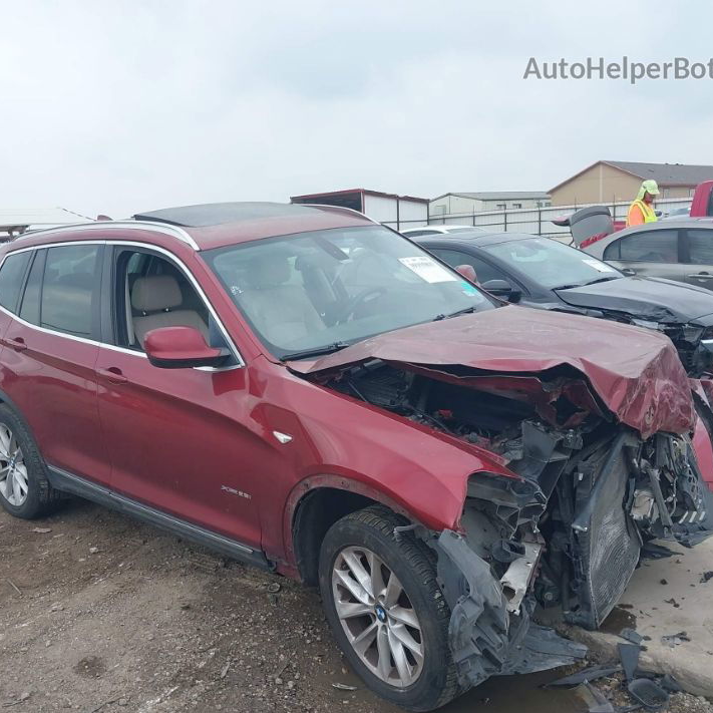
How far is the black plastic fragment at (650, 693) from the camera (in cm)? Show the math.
Opposite edges: (628, 693), (669, 693)
Real size ≈ 15.8 cm
Size in the image = 669 - 628 = 41 px
Focal length ≈ 830 px
Distance from the camera = focal length × real size / size in the image = 830 × 15.8 / 41 = 319.9 cm
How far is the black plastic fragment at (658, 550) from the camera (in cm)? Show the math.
Opposite edges: (641, 549), (680, 552)
Real size ≈ 18.9 cm
Size in the image = √((680 - 641)² + (552 - 549)²) = 39 px
Distance from the camera = focal length × real size / size in the image = 830 × 18.9 / 39 = 402.2 cm
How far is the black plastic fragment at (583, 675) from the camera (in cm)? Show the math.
Opposite edges: (547, 687), (619, 664)
Real size ≈ 30.5 cm
Size in the image = √((619 - 547)² + (687 - 664)²) = 76 px
Distance from the camera = focal length × real size / size in the image = 830 × 30.5 / 76 = 333.1 cm
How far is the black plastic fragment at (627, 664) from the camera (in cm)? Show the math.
Opposite edges: (629, 642), (629, 682)
Real size ≈ 16.3 cm
Size in the image = 682 - 642 = 40 px
Distance from the camera = focal length × real size / size in the image = 830 × 16.3 / 40 = 338.2 cm
